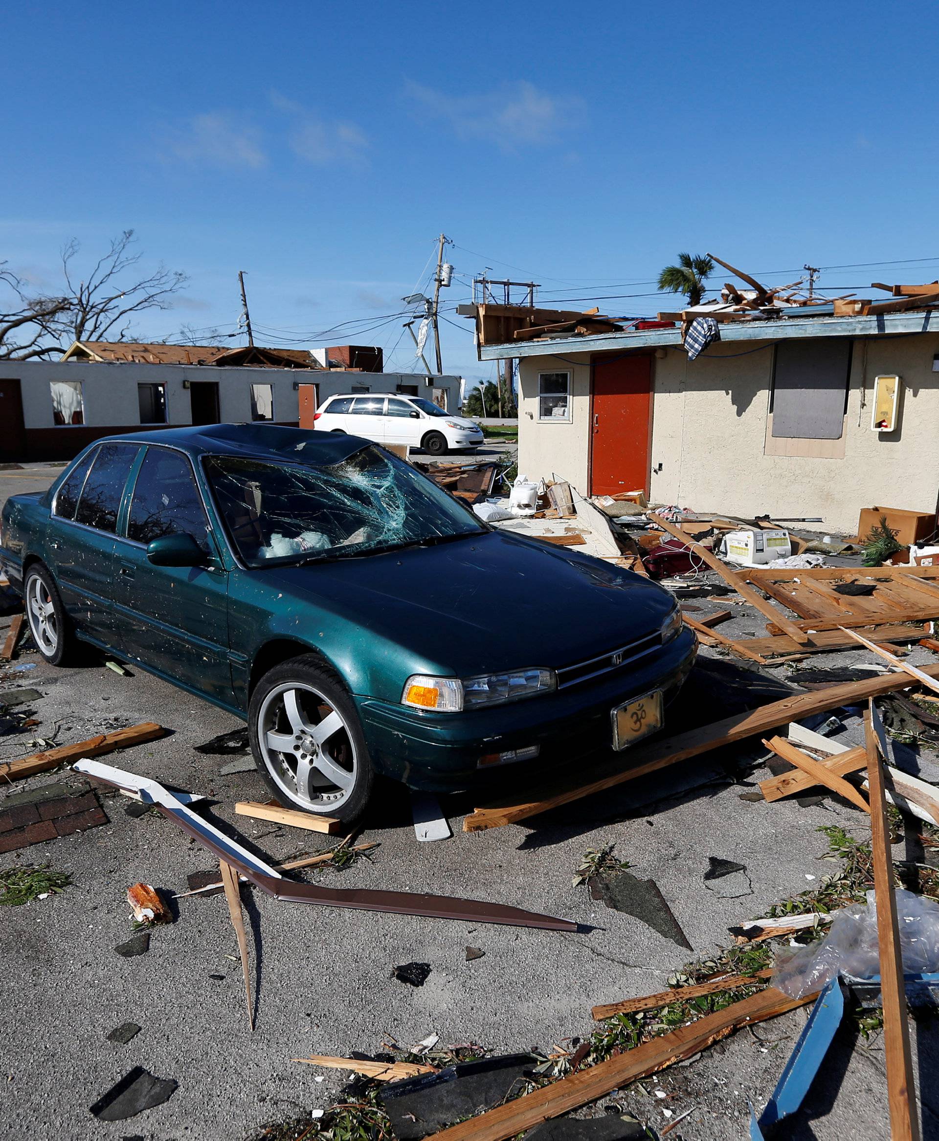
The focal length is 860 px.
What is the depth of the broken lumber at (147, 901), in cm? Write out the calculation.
Edge pixels: (127, 889), (172, 920)
True size ≈ 20.6 cm
Size in pixels = √((172 − 127)² + (920 − 889)²) = 55 px
Distance from the camera = focal length × true size ÷ size in pixels = 860 × 20.6 ÷ 55 = 322.1 cm
